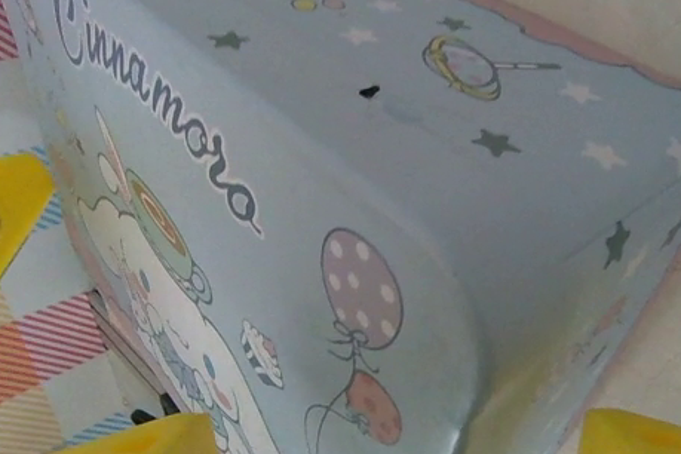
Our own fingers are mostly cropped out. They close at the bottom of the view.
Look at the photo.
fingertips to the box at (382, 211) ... 4.5 centimetres
